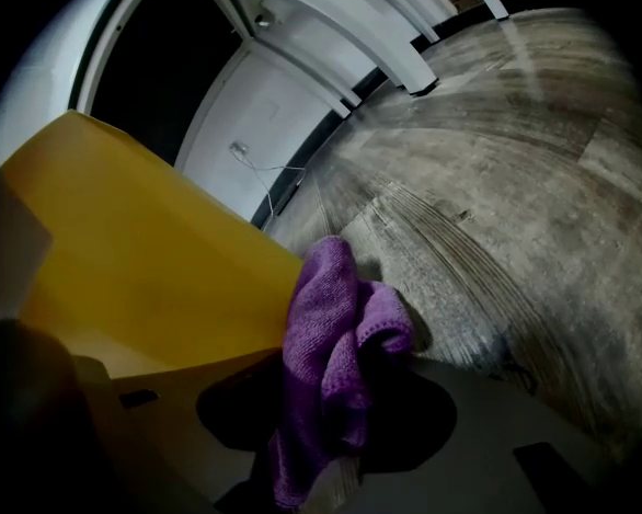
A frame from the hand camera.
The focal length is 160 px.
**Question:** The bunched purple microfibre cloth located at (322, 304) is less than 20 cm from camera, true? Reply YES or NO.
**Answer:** YES.

